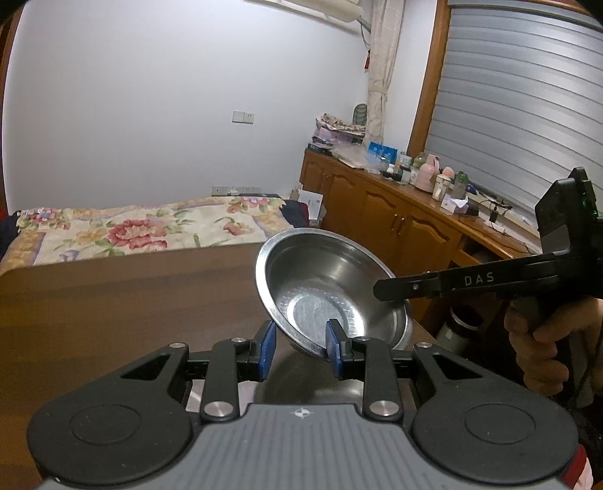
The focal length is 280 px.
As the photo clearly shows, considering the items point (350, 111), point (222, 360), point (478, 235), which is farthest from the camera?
point (350, 111)

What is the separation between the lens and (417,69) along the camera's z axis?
157.5cm

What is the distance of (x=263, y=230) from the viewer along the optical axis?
4.000 ft

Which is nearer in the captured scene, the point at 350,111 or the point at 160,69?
the point at 160,69

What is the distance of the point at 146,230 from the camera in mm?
1024

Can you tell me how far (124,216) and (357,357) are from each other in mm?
1315

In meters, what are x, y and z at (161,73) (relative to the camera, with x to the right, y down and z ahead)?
(-0.965, -1.294, 1.408)

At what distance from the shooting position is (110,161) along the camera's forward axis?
1.54 meters

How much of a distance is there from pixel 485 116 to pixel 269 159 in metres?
1.67

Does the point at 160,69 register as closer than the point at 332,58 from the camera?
Yes

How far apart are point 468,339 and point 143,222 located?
5.754 feet

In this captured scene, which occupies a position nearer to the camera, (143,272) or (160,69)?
(143,272)

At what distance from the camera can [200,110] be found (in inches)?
66.98

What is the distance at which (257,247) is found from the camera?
0.52m

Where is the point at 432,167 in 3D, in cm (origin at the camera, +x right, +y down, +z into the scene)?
(78.3, -56.8, 149.0)

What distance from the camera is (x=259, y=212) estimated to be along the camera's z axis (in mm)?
1361

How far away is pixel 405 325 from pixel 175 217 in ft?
3.92

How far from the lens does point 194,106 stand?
5.456ft

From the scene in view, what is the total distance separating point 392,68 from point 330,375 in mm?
2300

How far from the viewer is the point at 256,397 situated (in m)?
0.25

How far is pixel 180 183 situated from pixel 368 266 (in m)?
2.03

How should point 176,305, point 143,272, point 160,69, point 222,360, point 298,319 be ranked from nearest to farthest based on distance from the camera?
1. point 222,360
2. point 298,319
3. point 176,305
4. point 143,272
5. point 160,69

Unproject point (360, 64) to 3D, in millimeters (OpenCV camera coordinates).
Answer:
(521, -1766, 2004)
